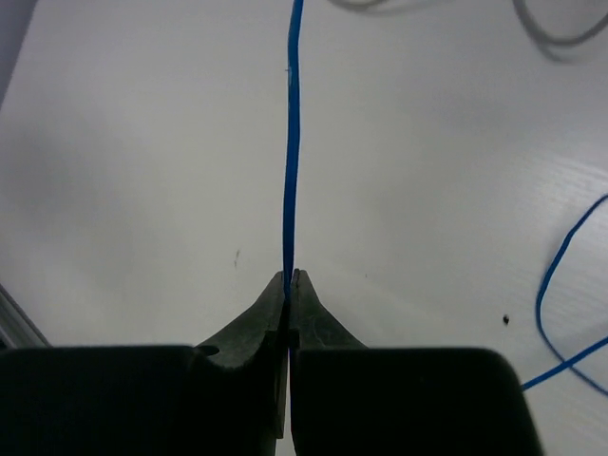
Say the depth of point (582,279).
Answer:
around 18.4 centimeters
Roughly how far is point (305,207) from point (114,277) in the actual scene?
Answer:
around 20.3 centimeters
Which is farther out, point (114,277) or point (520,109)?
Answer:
point (114,277)
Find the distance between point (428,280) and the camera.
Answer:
around 21.7 centimeters
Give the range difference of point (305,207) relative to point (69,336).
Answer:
around -10.6 centimeters
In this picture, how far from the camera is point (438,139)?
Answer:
around 22.3 centimeters
